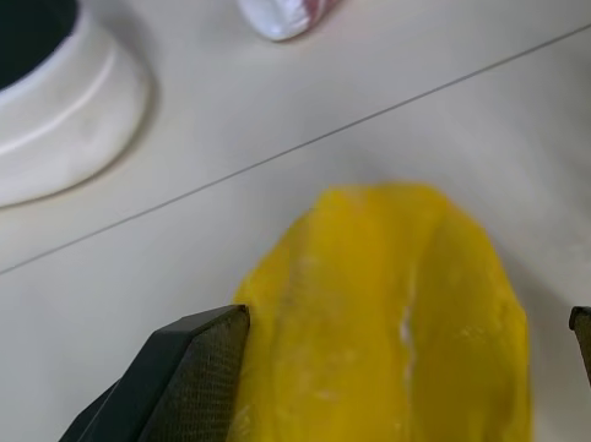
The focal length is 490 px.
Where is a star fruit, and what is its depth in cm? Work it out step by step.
Pixel: (388, 383)
Edge pixels: (240, 381), (530, 381)
Span in the image = 530 - 240 = 290 px
Real span ≈ 5.5 cm
Distance = focal length * real span / span in the image = 490 * 5.5 / 290 = 9.3 cm
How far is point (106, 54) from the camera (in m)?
0.190
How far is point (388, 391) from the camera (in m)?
0.088
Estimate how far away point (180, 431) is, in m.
0.069
